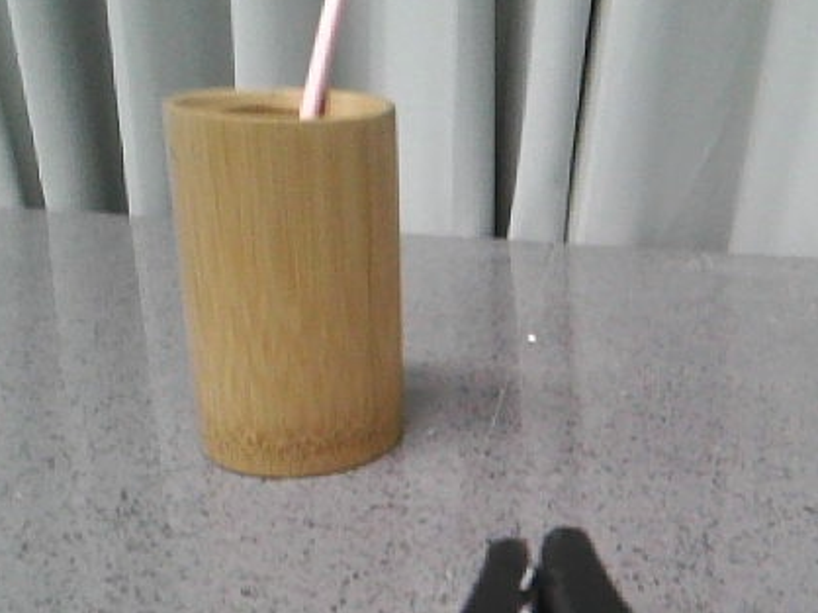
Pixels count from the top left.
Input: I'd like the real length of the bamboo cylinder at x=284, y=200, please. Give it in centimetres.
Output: around 15 centimetres
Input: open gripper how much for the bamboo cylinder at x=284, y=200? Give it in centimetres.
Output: around 7 centimetres
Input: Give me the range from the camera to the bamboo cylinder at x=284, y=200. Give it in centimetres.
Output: around 31 centimetres
